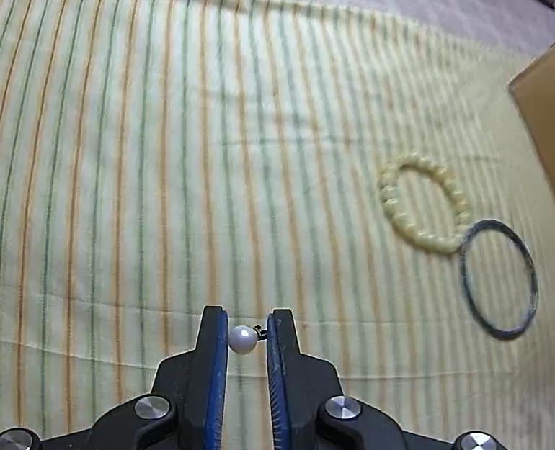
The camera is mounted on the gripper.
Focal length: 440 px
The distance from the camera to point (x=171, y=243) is 17.3 cm.
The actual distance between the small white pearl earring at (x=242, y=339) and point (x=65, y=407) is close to 7.4 cm.
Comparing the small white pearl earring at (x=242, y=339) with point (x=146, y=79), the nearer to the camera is the small white pearl earring at (x=242, y=339).
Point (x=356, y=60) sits 25.4 cm from the camera.
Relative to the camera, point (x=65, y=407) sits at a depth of 13.5 cm.
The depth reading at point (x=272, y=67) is 22.5 cm.
